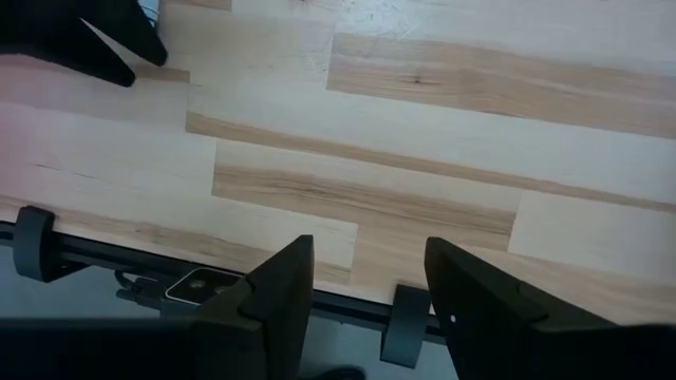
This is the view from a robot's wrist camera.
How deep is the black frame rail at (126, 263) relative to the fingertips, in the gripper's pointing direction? 14.1 cm more.
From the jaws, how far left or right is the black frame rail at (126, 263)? About 18.2 cm left.
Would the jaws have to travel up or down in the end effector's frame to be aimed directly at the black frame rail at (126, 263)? Shift down.
